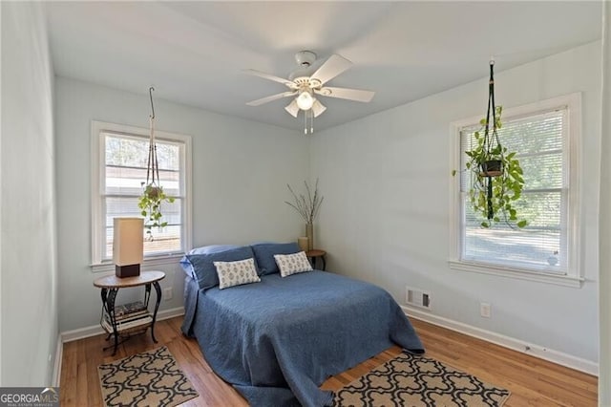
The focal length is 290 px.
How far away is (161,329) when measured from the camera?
329cm

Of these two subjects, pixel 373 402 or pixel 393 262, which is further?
pixel 393 262

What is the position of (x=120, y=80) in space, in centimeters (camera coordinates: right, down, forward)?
(-191, -127, 303)

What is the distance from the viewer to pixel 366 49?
244cm

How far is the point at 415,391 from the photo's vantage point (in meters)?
2.21

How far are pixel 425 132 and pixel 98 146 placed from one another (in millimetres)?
3688

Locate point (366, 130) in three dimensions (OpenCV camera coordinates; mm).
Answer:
(870, -1049, 4199)

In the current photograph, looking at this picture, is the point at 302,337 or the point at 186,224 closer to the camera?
the point at 302,337

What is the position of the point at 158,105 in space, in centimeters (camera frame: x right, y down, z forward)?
(-178, -118, 353)

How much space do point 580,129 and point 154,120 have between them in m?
4.27

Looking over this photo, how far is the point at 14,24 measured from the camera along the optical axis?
95 cm

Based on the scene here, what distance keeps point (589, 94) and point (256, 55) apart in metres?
2.80

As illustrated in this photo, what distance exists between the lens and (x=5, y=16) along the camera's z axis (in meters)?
0.81

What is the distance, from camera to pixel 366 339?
2.66 metres

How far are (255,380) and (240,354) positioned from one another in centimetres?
28

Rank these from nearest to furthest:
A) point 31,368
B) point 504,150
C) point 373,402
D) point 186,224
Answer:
point 31,368 < point 373,402 < point 504,150 < point 186,224

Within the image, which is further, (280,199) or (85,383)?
(280,199)

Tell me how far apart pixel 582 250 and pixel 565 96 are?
1.33m

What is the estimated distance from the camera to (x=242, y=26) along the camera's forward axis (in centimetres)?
213

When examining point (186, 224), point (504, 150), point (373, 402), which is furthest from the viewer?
point (186, 224)

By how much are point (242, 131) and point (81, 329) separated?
3022mm

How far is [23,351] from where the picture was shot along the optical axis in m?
1.05

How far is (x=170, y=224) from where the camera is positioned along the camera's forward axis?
366 centimetres
